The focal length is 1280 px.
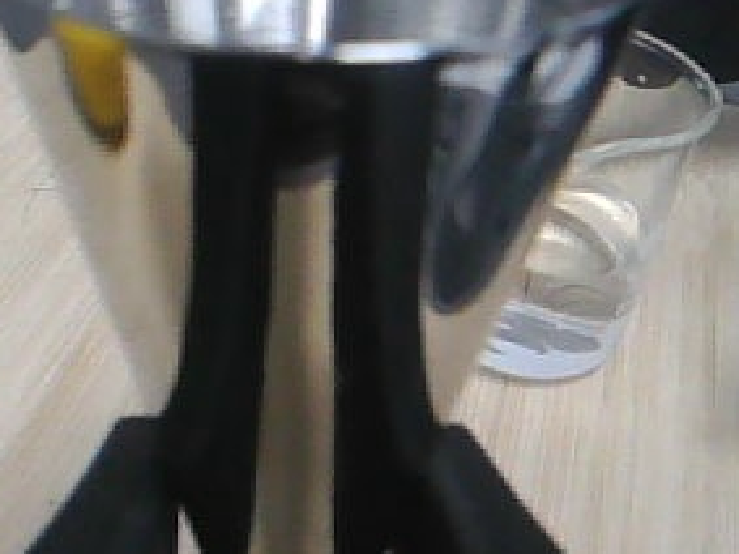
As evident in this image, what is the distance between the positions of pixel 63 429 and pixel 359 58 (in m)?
0.175

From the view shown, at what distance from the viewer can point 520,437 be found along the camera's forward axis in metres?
0.251

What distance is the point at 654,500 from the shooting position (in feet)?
0.800

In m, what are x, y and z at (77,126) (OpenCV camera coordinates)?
(-0.018, -0.009, 0.080)

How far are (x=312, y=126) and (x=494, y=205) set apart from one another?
0.018 meters

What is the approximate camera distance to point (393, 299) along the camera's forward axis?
0.289 feet

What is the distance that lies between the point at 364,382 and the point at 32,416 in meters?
0.153

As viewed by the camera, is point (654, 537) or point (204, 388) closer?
point (204, 388)

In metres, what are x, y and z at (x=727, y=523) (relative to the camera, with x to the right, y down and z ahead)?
(0.064, 0.044, 0.243)

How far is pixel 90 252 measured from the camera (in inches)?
3.67

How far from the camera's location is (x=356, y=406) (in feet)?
0.311

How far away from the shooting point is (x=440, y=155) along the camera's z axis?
0.080 metres

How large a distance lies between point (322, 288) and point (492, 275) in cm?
1.5

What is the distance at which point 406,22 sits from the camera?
10.7 centimetres

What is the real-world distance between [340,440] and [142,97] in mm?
34

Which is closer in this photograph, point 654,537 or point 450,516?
point 450,516

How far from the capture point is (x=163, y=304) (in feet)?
0.288

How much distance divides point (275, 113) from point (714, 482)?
197mm

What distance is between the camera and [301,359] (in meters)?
0.090

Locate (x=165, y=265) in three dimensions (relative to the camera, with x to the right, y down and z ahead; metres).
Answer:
(-0.013, -0.001, 0.085)

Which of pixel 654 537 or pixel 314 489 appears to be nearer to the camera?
pixel 314 489
